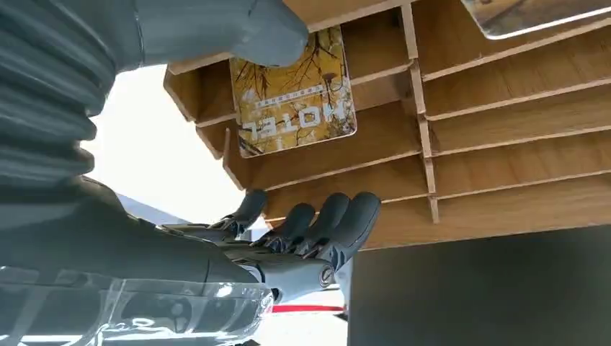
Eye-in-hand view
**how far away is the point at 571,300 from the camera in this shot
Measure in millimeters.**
151

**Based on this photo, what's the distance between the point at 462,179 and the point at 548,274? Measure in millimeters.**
65

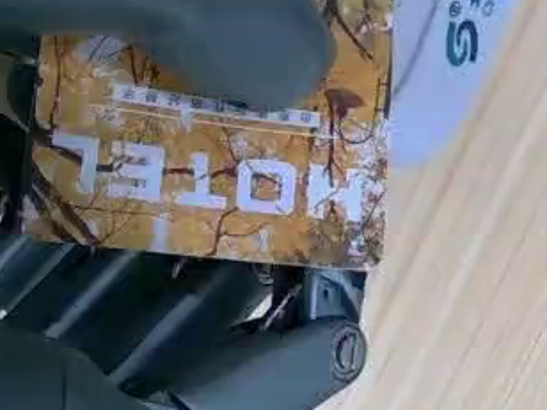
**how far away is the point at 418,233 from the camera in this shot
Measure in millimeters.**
197

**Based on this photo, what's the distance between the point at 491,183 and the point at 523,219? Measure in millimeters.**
16

